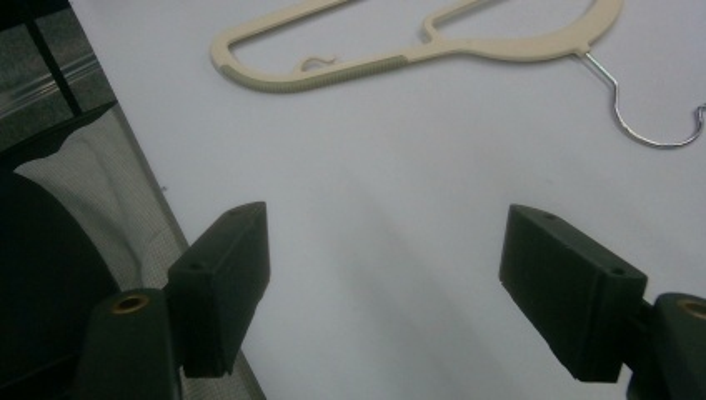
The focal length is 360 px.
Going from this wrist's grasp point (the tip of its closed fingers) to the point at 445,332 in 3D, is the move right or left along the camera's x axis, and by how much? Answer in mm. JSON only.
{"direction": "right", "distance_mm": 33}

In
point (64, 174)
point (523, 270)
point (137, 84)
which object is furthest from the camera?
point (64, 174)

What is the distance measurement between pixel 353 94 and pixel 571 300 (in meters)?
0.179

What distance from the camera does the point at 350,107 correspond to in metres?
0.221

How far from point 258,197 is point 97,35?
189 mm

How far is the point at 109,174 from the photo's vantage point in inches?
11.11

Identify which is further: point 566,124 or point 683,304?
point 566,124

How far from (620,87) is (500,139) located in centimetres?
8.5

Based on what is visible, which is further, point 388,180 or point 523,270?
point 388,180

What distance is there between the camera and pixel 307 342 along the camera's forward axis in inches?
6.53

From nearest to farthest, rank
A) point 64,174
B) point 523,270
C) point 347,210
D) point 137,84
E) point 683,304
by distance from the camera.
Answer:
point 683,304
point 523,270
point 347,210
point 137,84
point 64,174

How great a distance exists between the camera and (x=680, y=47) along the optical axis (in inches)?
8.98

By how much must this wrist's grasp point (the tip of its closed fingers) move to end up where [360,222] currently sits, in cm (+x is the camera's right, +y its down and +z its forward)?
(-0.5, 0.5, 7.7)

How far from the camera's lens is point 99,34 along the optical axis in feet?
0.858

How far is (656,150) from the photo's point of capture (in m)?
0.198

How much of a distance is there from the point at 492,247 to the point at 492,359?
52mm

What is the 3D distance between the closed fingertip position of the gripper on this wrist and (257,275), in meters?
0.041

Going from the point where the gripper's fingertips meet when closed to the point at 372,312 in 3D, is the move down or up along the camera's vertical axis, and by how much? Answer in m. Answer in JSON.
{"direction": "down", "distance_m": 0.046}

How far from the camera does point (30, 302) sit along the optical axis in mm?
199

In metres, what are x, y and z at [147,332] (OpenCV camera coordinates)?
(-0.033, 0.021, 0.057)

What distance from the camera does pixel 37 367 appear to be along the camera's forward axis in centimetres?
18.0

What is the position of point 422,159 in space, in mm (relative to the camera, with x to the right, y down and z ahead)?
(39, -23, 203)

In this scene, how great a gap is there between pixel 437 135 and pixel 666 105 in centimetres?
13.6

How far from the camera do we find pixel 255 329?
0.170 metres

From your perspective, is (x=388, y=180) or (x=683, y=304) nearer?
(x=683, y=304)

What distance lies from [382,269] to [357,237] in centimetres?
2.1

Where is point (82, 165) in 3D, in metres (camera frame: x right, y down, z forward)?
(-0.216, -0.027, 0.288)
